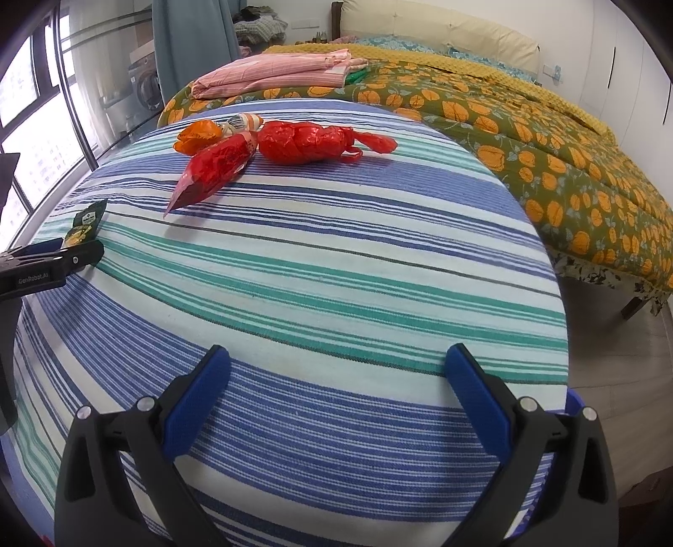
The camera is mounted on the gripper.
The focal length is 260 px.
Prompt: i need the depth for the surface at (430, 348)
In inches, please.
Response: Approximately 4.5 inches.

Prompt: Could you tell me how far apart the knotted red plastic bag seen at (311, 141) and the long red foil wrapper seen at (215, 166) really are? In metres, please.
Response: It's about 0.081 metres.

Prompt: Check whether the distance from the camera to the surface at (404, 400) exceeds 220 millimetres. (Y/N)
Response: N

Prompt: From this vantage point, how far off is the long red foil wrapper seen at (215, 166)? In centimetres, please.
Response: 16.1 centimetres or so.

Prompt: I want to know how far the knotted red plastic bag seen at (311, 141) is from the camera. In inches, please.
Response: Its depth is about 7.5 inches.

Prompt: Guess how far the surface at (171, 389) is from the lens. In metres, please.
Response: Roughly 0.071 metres from the viewpoint.

